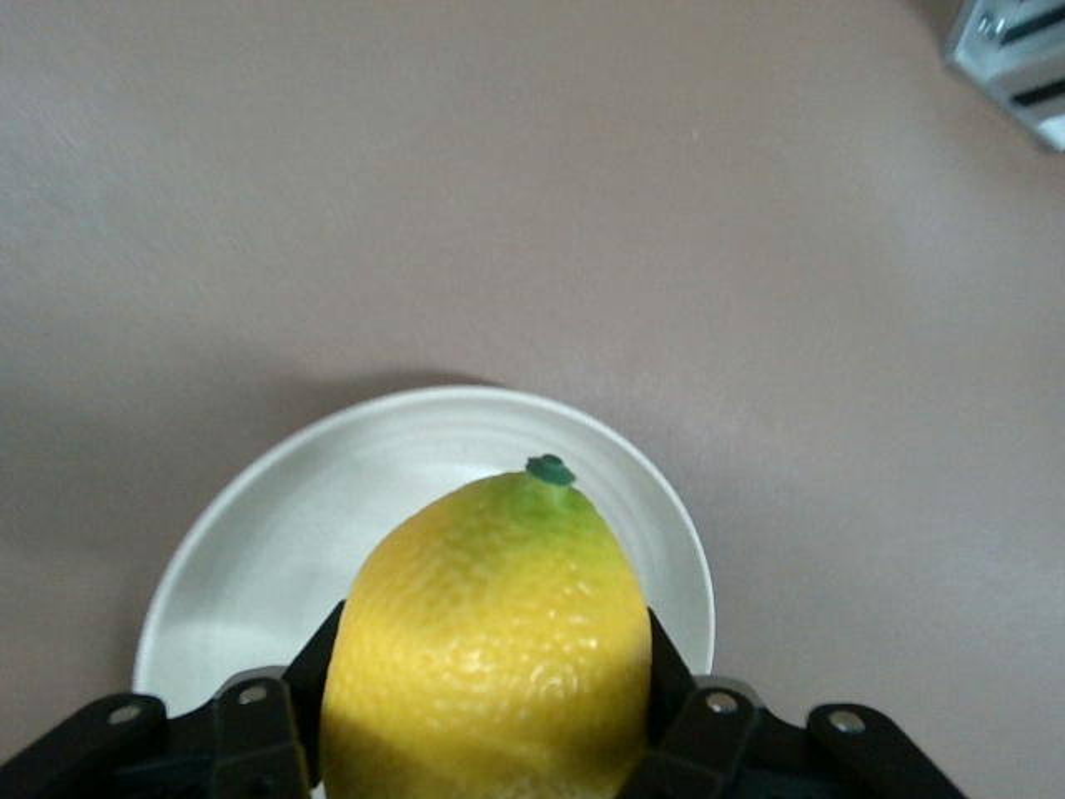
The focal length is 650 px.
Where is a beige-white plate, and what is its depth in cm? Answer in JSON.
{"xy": [272, 556], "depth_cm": 21.0}
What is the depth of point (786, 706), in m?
0.296
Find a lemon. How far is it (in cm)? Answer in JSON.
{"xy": [490, 666], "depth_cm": 10.5}
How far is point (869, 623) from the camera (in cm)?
30.7
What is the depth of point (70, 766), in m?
0.091
